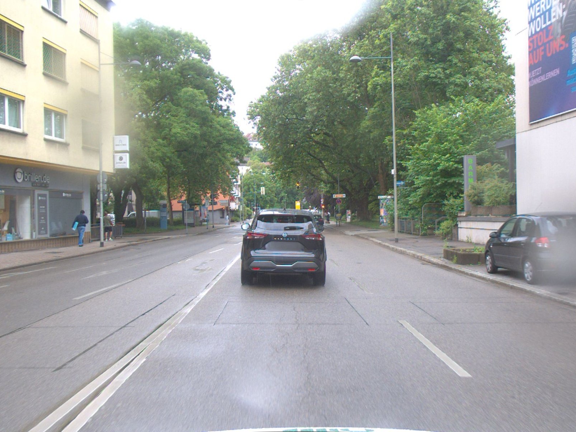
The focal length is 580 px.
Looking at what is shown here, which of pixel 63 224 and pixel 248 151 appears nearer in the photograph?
pixel 63 224

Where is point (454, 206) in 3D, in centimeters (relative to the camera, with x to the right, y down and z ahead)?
(807, -42, 2796)

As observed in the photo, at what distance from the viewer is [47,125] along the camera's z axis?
90.1 ft

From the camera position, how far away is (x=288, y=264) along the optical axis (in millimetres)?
11431

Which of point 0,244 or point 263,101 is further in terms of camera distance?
point 263,101

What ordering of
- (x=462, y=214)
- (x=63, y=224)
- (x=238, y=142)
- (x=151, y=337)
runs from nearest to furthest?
(x=151, y=337) < (x=462, y=214) < (x=63, y=224) < (x=238, y=142)

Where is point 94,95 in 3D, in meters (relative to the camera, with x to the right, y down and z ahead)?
(-10.41, -6.15, 31.45)

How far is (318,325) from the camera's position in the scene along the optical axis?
793 centimetres

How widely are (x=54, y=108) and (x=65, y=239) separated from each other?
6.56m

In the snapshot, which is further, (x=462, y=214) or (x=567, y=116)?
(x=462, y=214)

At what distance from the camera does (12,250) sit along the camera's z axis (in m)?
25.5

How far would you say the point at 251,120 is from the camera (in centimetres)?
6073

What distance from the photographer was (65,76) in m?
28.7

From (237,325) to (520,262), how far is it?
26.1 feet

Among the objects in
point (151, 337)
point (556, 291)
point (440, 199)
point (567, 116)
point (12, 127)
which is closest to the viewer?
point (151, 337)

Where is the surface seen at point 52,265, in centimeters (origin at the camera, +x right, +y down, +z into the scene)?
(-800, 160, 1988)

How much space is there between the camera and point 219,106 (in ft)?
185

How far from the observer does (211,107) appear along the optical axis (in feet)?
186

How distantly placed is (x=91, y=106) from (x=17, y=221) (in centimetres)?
736

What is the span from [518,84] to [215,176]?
55649 mm

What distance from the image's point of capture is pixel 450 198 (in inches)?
1109

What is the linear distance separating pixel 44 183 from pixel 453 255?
19.8 metres

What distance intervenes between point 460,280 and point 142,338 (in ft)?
28.3
